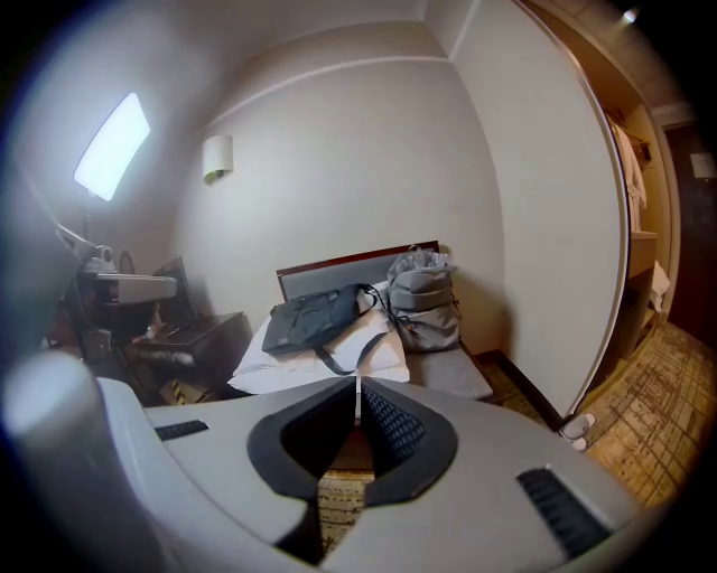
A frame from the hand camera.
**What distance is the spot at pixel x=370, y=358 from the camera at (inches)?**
20.7 inches.

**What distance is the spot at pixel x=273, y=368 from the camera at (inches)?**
24.9 inches.

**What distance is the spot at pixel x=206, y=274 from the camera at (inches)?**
38.8 inches.

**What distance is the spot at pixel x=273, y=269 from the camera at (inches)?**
36.7 inches.

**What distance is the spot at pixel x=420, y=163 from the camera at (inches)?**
28.5 inches.

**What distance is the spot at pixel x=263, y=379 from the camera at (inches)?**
23.7 inches.

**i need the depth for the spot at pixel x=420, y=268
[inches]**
26.9 inches.

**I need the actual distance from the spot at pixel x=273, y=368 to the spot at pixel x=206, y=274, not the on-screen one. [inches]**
37.2 inches.

